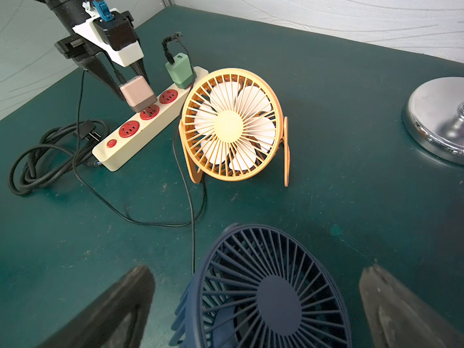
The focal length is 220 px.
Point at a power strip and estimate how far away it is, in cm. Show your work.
Location: (128, 139)
Edges: (100, 162), (188, 90)
Size in the image = sqrt((188 - 100)^2 + (162 - 90)^2) = 114 px
Physical size ≈ 19.6 cm
Depth = focal length * physical size / size in the image = 220 * 19.6 / 114 = 37.8 cm
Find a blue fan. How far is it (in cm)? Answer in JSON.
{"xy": [261, 302], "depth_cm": 16.0}
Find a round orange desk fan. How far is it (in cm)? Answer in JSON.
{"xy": [233, 124], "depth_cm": 28.8}
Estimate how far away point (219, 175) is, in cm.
28.7
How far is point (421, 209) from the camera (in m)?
0.28
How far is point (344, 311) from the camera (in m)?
0.18
